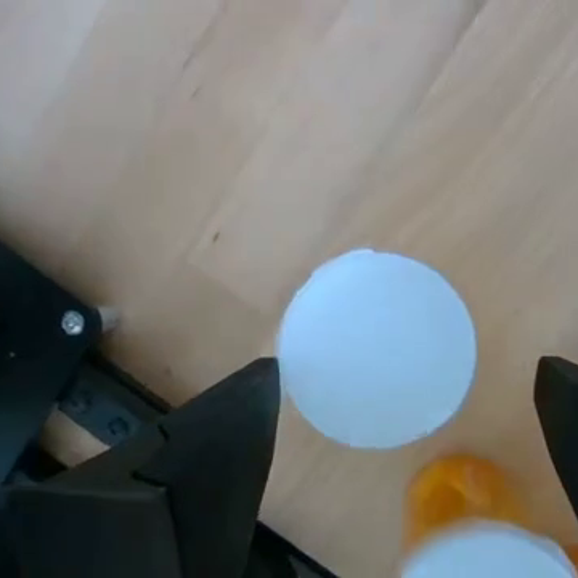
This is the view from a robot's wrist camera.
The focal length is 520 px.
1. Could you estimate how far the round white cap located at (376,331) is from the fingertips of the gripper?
0.015 m
